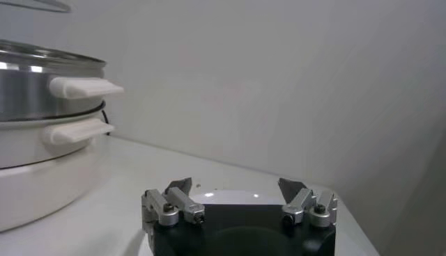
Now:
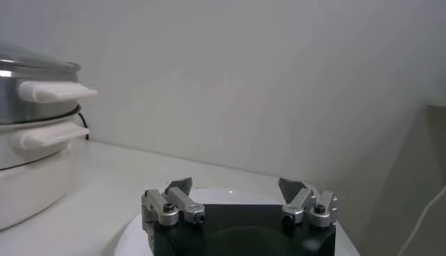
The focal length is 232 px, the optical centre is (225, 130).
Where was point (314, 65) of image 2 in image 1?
[341, 64]
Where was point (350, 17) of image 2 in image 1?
[382, 13]
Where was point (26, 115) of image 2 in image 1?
[55, 110]
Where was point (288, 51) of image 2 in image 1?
[314, 49]
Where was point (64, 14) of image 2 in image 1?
[89, 11]
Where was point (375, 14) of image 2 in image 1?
[410, 10]
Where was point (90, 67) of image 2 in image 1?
[112, 63]
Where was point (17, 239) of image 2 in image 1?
[45, 233]
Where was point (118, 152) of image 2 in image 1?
[138, 148]
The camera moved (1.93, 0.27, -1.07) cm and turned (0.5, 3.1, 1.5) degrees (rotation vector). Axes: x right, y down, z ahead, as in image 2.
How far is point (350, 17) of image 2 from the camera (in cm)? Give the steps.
In image 1: (382, 13)
Lens distortion: small
With the camera's turn undone = (382, 13) rotated by (-0.5, -3.1, -1.5) degrees = (361, 16)
Shift in x = 361 - 350 = 11 px
Pixels from centre = 361 - 225 = 136 px
Depth = (focal length * move right - pixels from centre * move ahead) / shift = (232 * 1.93 - 136 * (-1.07)) / 11 = (447.76 - (-145.52)) / 11 = 593.28 / 11 = 53.9 cm
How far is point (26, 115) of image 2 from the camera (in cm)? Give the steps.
In image 1: (55, 110)
Lens distortion: small
With the camera's turn undone = (55, 110) rotated by (-0.5, -3.1, -1.5) degrees = (35, 116)
Shift in x = 35 - 26 = 9 px, too small to triangulate
Depth ≈ 28.2 cm
